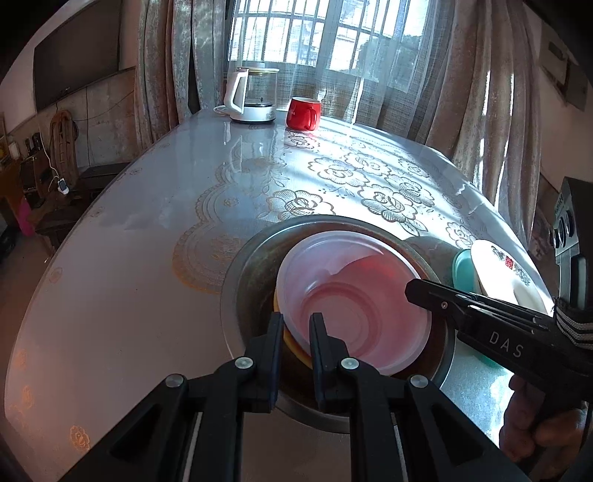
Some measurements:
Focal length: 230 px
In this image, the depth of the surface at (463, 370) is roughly 17.0 cm.
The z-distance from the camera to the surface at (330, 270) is 18.9 cm.
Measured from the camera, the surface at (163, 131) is 89.8 cm away.
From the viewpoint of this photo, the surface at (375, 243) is 18.2 cm away.
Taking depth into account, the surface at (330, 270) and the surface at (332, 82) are 103.5 cm apart.
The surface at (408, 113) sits 86.6 cm from the camera.
